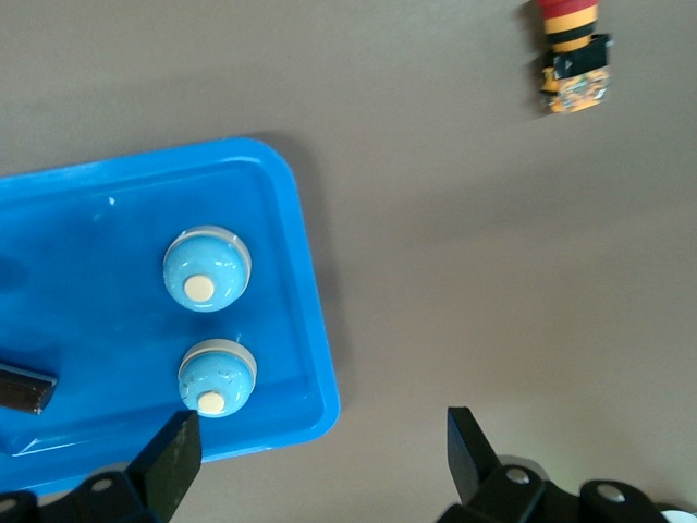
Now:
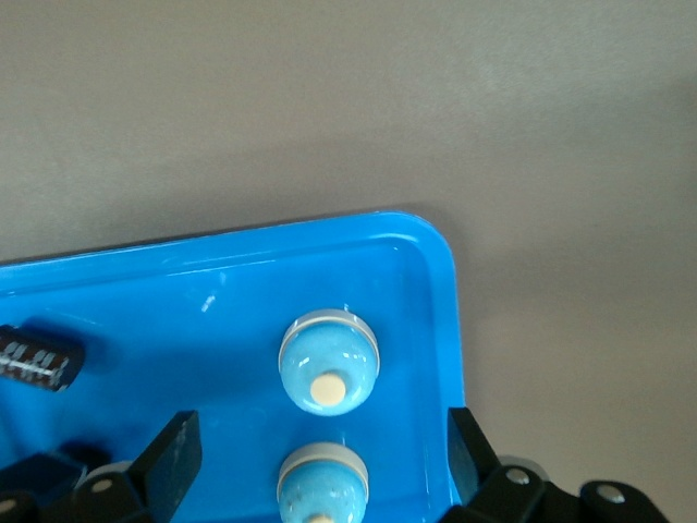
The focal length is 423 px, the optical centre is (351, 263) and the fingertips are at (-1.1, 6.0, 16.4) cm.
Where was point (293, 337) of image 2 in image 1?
[172, 249]
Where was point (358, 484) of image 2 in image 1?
[244, 368]
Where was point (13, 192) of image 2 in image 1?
out of view
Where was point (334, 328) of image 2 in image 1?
[205, 240]
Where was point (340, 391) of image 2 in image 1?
[209, 290]
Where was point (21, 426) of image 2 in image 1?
out of view
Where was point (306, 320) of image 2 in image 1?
[184, 235]
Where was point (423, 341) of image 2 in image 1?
[281, 250]
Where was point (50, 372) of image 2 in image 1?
out of view
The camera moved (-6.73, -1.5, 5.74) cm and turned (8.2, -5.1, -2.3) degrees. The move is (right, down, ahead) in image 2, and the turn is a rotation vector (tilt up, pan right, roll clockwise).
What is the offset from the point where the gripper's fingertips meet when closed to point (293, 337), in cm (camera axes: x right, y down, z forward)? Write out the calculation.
In image 1: (172, 249)
Lens distortion: small
Corrected for the turn = (172, 249) rotated by (-8.2, 5.1, 2.3) degrees = (214, 303)
Parallax in x = 214 - 293 = -79 px
Pixels from centre = 214 - 351 = -137 px
Depth = (focal length * move right - pixels from centre * move ahead) / parallax = (423 * (-6.73) - (-137) * 5.74) / (-79) = (-2846.79 - (-786.38)) / (-79) = -2060.41 / (-79) = 26.1 cm
Right of the camera = (x - centre x) * depth / focal length = (293 - 351) * 26.1 / 423 = -3.6 cm
Down from the camera = (y - centre y) * depth / focal length = (337 - 263) * 26.1 / 423 = 4.6 cm
Offset = (right, down, depth) - fingertips = (-3.6, 4.6, 26.1) - (-1.1, 6.0, 16.4) = (-2.5, -1.4, 9.7) cm
Between the fingers? no
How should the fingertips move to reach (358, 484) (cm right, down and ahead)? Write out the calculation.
In image 1: (244, 368)
Lens distortion: small
Corrected for the turn = (244, 368) rotated by (-8.2, 5.1, 2.3) degrees = (274, 429)
Parallax in x = 274 - 358 = -84 px
Pixels from centre = 274 - 351 = -77 px
Depth = (focal length * move right - pixels from centre * move ahead) / parallax = (423 * (-6.73) - (-77) * 5.74) / (-84) = (-2846.79 - (-441.98)) / (-84) = -2404.81 / (-84) = 28.6 cm
Right of the camera = (x - centre x) * depth / focal length = (358 - 351) * 28.6 / 423 = 0.5 cm
Down from the camera = (y - centre y) * depth / focal length = (484 - 263) * 28.6 / 423 = 14.9 cm
Offset = (right, down, depth) - fingertips = (0.5, 14.9, 28.6) - (-1.1, 6.0, 16.4) = (1.6, 8.9, 12.2) cm
Between the fingers? no
